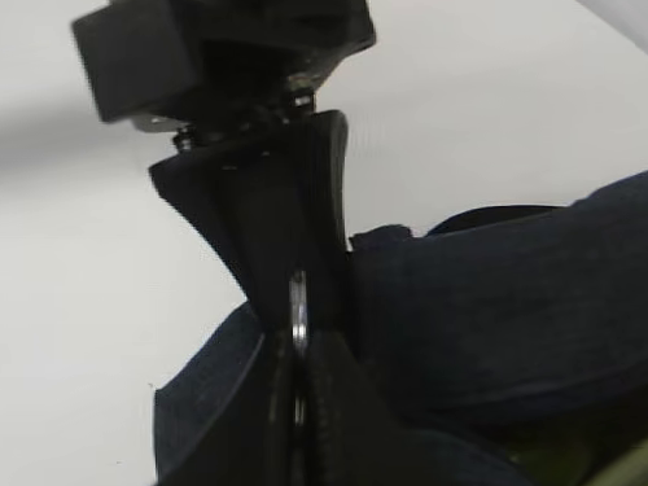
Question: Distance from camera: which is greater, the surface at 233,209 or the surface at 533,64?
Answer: The surface at 533,64.

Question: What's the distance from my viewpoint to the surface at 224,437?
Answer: 8.1 cm.

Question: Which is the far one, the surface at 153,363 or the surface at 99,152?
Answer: The surface at 99,152.

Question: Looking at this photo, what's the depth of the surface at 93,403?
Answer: 33.8 cm.

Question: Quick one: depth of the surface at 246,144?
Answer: 17.9 cm.

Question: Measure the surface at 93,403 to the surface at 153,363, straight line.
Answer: 3.7 cm.

